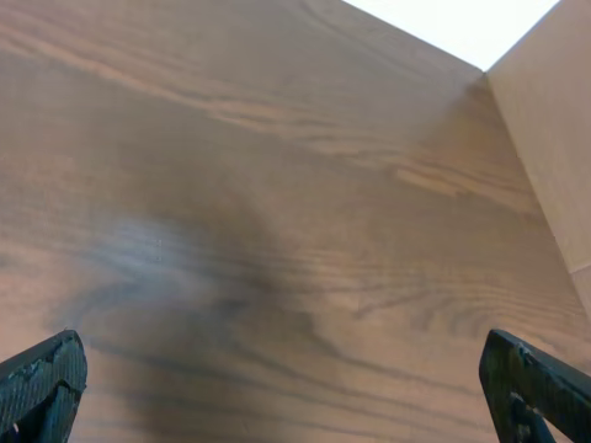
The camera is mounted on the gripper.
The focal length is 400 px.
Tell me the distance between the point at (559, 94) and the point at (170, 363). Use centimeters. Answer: 65.5
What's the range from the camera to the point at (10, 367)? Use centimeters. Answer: 7.3
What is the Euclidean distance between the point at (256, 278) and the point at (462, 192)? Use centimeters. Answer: 32.3
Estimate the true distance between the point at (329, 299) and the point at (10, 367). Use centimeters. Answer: 28.4
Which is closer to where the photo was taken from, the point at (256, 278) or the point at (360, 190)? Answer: point at (256, 278)
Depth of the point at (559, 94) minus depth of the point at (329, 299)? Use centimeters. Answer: 26.7
